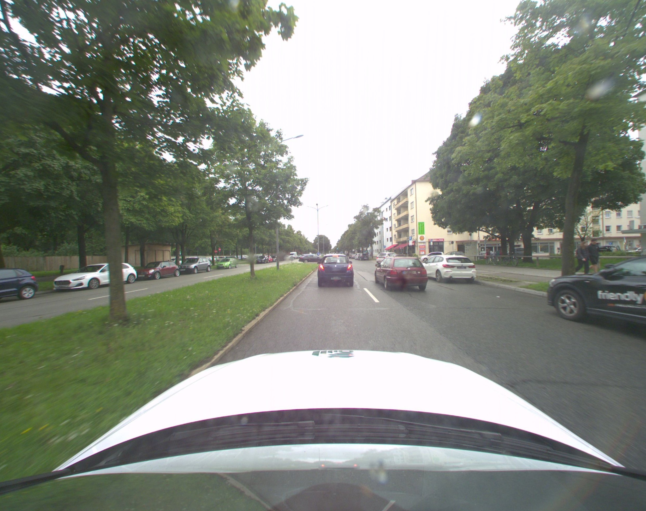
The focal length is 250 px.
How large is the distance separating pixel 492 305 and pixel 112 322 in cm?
912

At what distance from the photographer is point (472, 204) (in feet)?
66.1

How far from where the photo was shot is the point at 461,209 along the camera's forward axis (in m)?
21.6

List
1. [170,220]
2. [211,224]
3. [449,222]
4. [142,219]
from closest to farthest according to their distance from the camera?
[142,219]
[170,220]
[449,222]
[211,224]

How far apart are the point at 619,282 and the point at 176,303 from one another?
1007cm

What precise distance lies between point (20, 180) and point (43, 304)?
6218mm

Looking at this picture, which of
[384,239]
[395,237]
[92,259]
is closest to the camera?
[92,259]

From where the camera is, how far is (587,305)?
5177 mm

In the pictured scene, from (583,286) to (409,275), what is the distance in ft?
15.5

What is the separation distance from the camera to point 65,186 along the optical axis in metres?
12.9

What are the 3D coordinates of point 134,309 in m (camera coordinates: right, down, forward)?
(-3.78, 1.06, 5.19)

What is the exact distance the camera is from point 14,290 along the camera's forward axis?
1117cm

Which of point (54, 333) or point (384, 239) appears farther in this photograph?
point (384, 239)

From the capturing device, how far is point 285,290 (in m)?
9.33

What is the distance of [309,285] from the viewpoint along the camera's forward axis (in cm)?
1186

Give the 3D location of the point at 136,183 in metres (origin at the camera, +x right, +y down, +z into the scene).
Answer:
(-3.71, -1.41, 5.13)

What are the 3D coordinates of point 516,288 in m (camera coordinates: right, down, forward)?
(7.82, 1.30, 10.03)

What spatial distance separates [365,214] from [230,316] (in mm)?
50982

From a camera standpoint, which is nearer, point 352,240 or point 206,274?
point 206,274

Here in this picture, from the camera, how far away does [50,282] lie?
56.3ft

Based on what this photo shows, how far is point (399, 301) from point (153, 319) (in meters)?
6.46

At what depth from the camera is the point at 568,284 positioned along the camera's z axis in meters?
5.59

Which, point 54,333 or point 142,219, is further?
point 142,219
